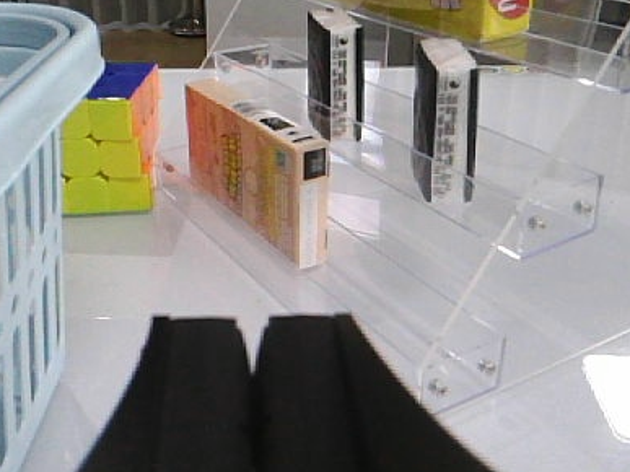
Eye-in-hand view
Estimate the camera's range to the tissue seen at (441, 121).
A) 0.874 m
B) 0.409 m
B
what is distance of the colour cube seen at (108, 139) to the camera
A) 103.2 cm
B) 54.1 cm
B
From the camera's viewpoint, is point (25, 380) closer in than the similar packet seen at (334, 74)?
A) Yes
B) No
A
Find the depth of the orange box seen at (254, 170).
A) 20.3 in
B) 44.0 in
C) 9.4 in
A
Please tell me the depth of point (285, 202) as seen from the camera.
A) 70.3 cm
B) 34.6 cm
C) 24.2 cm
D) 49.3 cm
D
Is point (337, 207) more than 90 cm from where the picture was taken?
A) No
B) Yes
A
